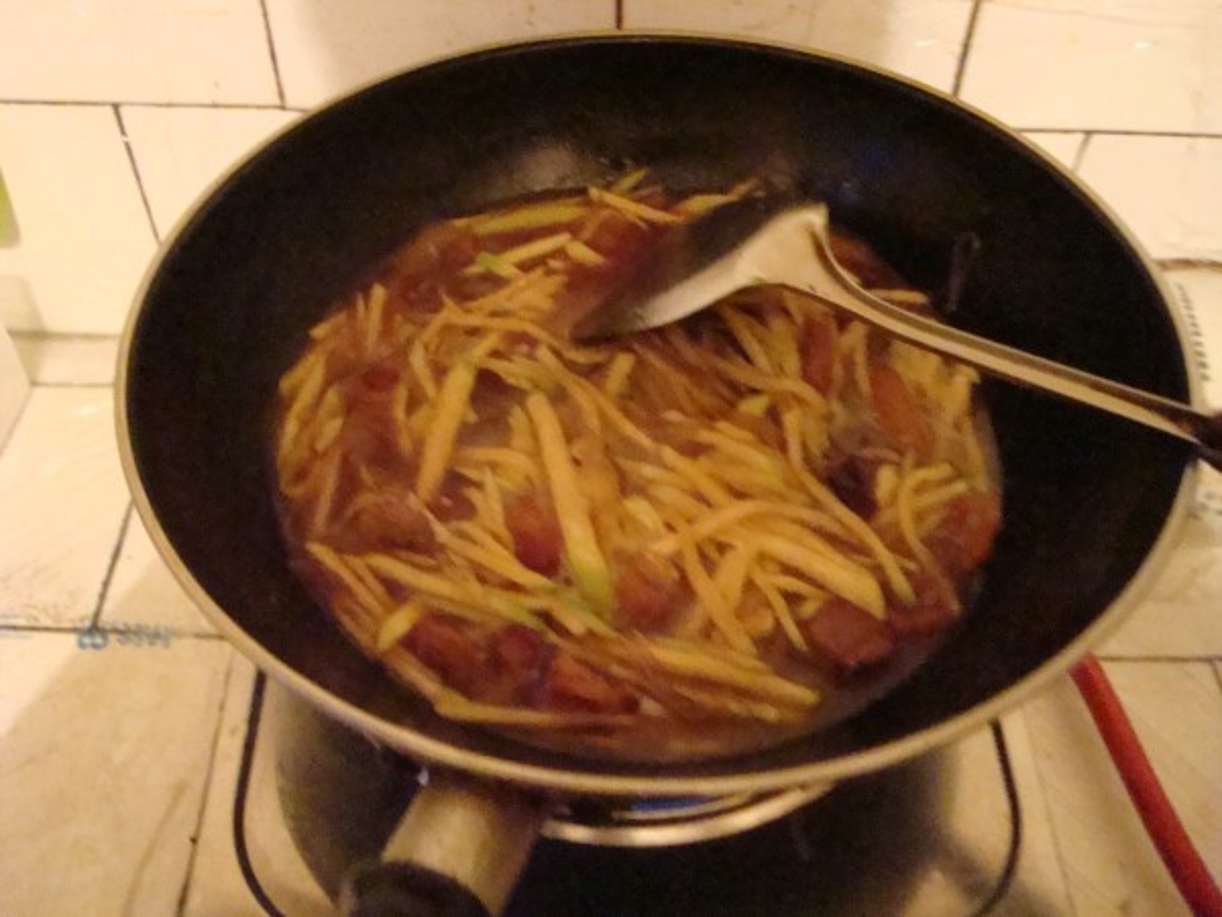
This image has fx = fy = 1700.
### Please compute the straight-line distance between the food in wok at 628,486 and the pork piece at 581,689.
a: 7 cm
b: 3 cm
a

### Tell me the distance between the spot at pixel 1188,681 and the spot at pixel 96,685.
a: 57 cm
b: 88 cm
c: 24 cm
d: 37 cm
d

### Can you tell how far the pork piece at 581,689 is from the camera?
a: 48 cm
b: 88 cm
a

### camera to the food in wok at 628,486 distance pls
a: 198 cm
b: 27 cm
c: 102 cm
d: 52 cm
d

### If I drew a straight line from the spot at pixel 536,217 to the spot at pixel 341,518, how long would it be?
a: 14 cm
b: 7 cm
a

